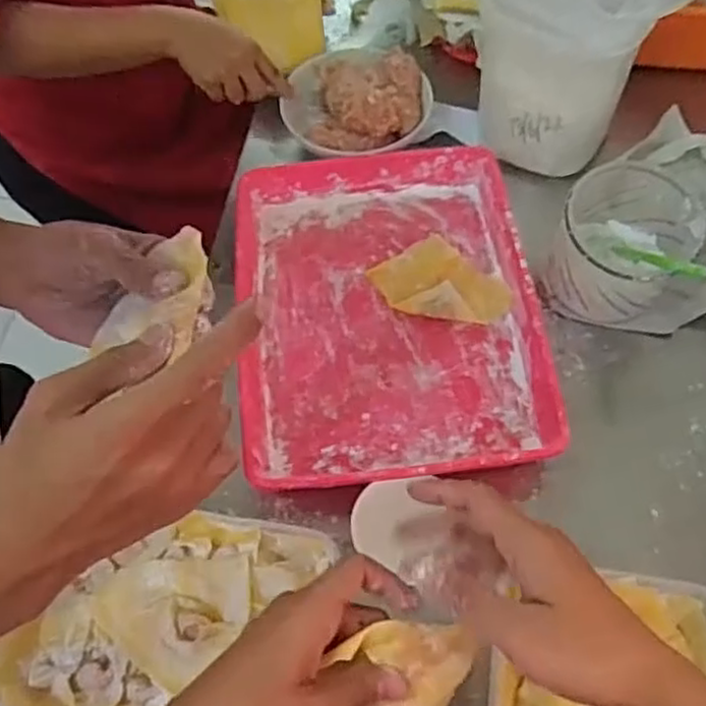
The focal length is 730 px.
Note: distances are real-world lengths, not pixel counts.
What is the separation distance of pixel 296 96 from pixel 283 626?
0.646m

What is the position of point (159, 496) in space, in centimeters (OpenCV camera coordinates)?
(-9.5, 7.1, 35.9)

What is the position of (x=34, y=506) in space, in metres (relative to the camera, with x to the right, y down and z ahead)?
(-0.145, 0.070, 0.333)

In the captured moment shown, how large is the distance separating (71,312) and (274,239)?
1.151 ft

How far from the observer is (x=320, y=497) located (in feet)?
2.128

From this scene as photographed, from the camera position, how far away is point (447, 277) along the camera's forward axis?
2.473 feet

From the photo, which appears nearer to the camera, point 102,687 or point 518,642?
point 518,642

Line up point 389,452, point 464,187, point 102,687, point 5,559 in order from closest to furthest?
point 5,559, point 102,687, point 389,452, point 464,187

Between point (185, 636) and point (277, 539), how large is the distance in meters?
0.106

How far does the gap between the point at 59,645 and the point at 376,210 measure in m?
0.523

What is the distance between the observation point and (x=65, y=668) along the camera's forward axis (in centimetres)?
53.1

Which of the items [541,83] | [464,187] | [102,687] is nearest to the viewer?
[102,687]

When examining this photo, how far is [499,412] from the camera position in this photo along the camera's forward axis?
0.672m

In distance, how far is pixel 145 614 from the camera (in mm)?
535

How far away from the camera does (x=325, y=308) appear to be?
0.742 m

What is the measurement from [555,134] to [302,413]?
0.401 meters

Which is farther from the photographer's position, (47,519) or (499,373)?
(499,373)

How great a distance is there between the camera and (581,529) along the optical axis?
0.630m

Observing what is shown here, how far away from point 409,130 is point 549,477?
412 millimetres

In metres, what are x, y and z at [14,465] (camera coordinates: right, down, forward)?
(-0.156, 0.052, 0.337)

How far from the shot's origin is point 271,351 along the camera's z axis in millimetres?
717

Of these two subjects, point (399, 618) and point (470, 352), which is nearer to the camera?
point (399, 618)

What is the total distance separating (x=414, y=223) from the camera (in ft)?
2.607
